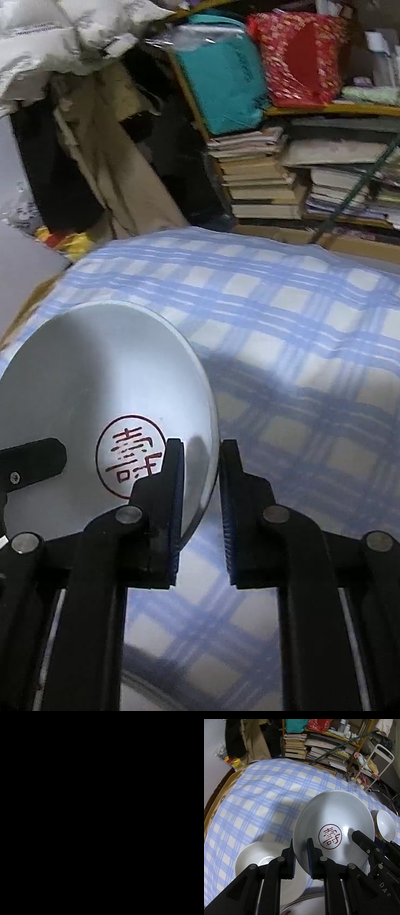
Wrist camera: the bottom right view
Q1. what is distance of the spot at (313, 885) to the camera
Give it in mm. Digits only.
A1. 179

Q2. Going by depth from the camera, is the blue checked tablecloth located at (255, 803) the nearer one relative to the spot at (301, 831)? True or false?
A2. False

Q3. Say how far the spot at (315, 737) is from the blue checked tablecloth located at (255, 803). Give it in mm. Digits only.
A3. 821

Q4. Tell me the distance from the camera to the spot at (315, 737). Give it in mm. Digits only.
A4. 613

